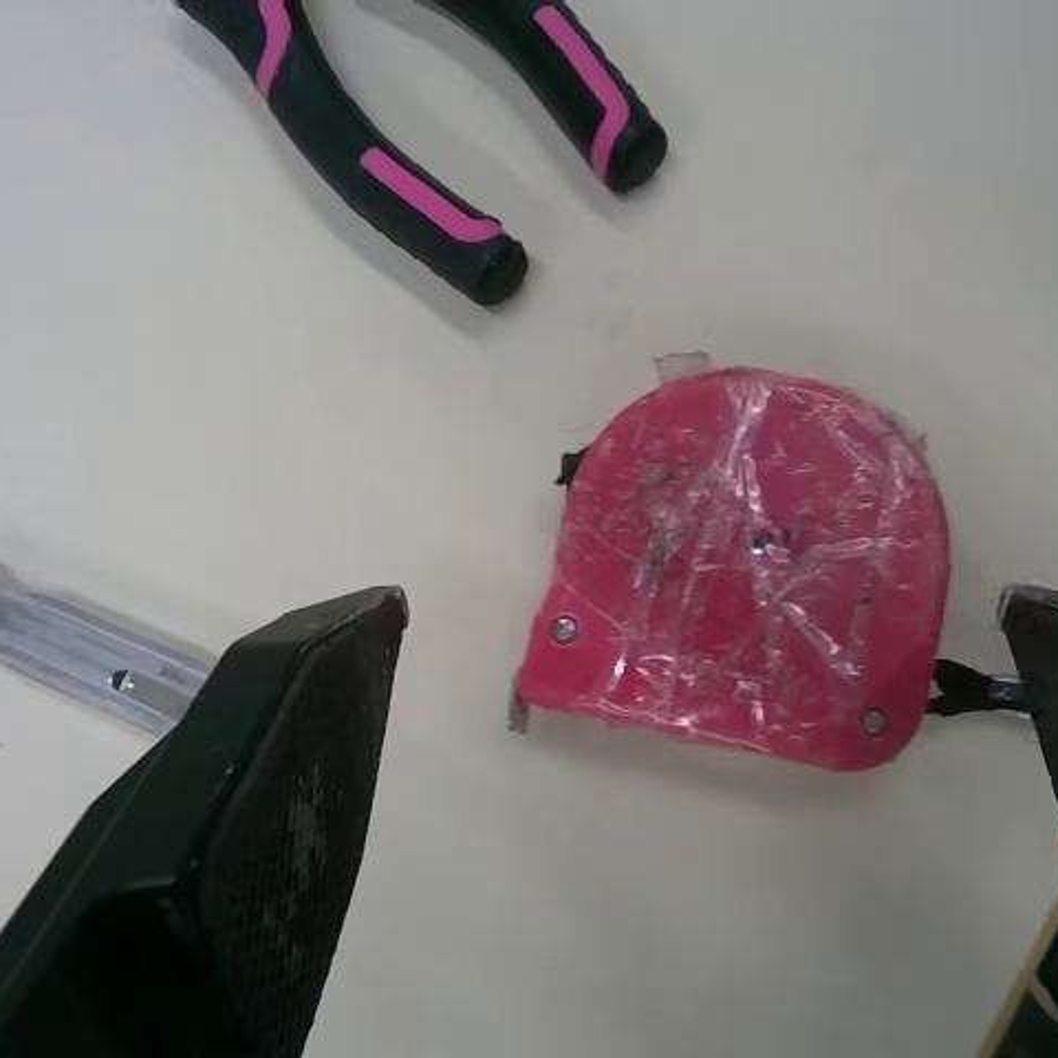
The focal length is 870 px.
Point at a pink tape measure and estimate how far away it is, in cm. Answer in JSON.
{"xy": [750, 563], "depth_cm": 12.7}
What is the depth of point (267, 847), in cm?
6.4
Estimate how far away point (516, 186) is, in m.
0.162
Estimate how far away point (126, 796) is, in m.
0.061
